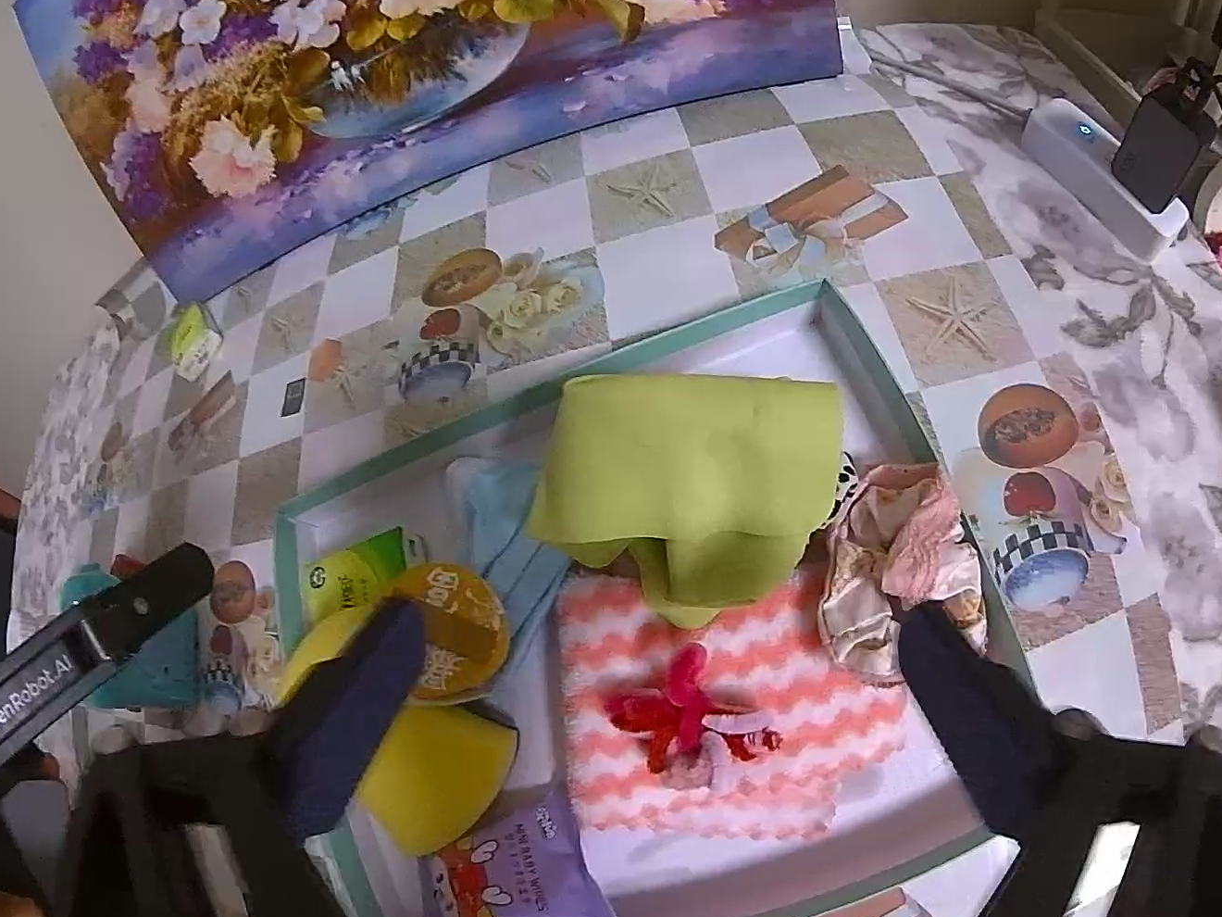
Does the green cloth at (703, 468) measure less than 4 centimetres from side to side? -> no
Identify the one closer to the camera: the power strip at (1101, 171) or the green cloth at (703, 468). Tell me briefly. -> Closer: the green cloth
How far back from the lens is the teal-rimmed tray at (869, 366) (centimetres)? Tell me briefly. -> About 21.9 centimetres.
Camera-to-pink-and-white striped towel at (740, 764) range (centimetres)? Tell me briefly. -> Looks like 17.4 centimetres.
